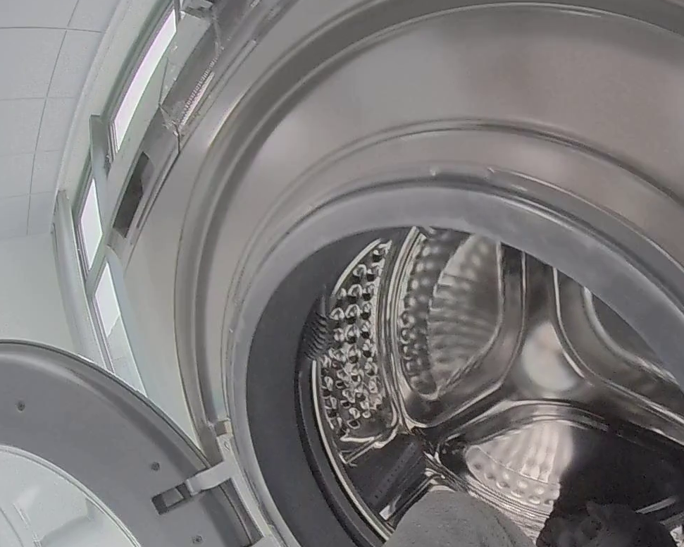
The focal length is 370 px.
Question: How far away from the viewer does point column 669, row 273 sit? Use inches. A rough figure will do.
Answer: 3 in

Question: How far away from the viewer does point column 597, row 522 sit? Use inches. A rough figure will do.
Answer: 9 in

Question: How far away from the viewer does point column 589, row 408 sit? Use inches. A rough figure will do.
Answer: 13 in

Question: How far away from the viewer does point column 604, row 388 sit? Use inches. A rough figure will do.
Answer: 12 in

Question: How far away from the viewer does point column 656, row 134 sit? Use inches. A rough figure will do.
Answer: 3 in

